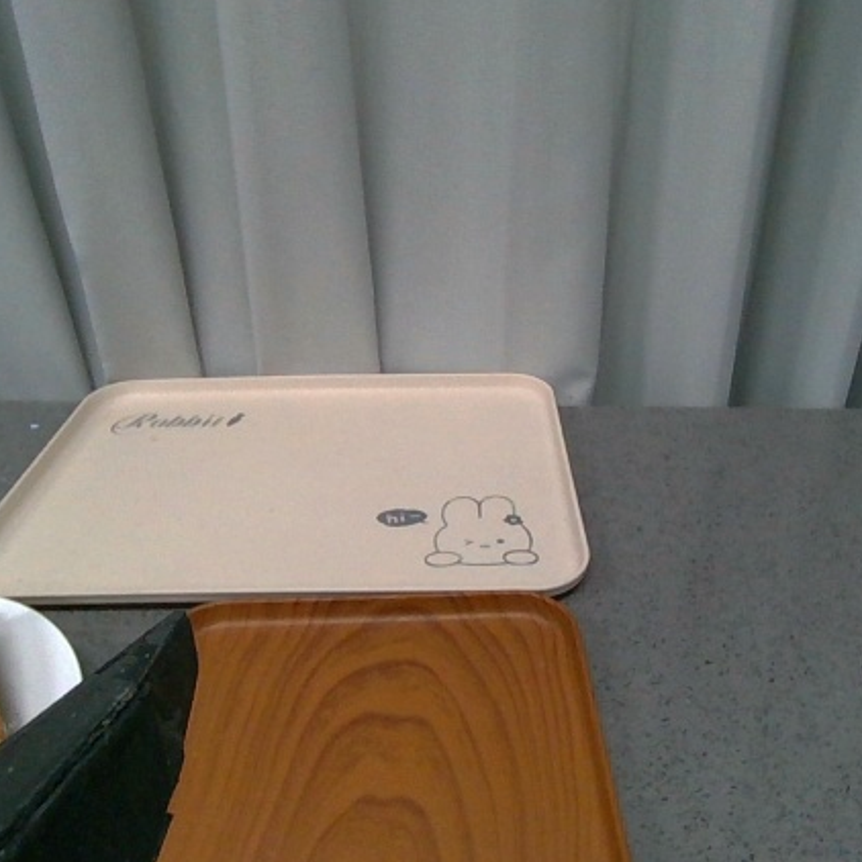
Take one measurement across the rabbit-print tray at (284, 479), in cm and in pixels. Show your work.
Actual span ≈ 37.6 cm
Edges: (9, 493), (573, 482)
Span in pixels = √((573 − 9)² + (493 − 482)²) = 564 px
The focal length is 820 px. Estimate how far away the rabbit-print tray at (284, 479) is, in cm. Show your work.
Distance = focal length × actual span / span in pixels = 820 × 37.6 / 564 = 54.7 cm
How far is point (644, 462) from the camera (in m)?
0.58
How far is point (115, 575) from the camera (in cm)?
48.1
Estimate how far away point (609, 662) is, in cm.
41.8
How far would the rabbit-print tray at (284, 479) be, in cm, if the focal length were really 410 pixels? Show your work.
Distance = focal length × actual span / span in pixels = 410 × 37.6 / 564 = 27.3 cm
